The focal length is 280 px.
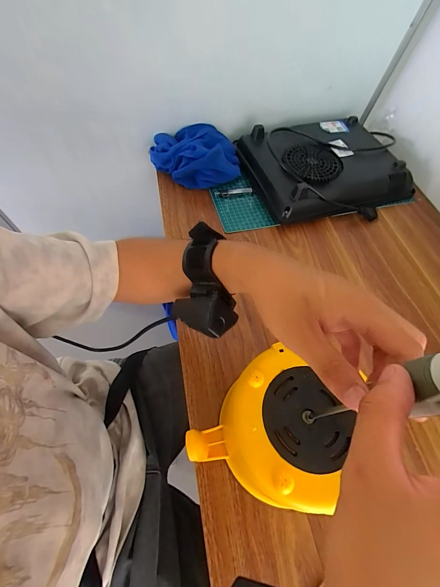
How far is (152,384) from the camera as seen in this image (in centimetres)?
54.0

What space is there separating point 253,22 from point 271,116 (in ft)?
1.34

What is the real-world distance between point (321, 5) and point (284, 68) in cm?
21.5

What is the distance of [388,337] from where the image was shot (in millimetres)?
169

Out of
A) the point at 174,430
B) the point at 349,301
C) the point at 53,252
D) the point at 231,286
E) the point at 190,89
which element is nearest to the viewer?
the point at 349,301

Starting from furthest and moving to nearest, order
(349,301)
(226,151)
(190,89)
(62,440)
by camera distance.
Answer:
(190,89) → (226,151) → (62,440) → (349,301)

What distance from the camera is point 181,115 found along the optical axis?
0.89 m

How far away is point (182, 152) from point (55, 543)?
63.2 centimetres

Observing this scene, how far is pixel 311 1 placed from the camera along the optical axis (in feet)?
1.64

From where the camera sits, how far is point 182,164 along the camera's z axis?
1.965 feet

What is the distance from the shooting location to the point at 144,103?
2.599ft

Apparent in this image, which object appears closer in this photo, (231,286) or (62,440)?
(231,286)

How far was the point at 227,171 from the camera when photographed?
0.61 meters

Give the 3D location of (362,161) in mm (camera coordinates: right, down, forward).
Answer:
(309, -286, 603)

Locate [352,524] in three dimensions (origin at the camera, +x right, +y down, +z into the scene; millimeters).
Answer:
(49, 85, 103)

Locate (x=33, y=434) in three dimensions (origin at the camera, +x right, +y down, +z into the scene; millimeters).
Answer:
(-182, 138, 272)

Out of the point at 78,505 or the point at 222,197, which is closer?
the point at 78,505

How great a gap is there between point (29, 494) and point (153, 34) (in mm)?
711

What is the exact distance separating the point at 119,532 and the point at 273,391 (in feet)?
1.05

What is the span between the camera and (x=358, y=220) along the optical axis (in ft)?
1.93

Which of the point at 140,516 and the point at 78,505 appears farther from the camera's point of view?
the point at 140,516

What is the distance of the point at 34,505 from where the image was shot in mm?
226

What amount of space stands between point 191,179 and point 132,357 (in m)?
0.40
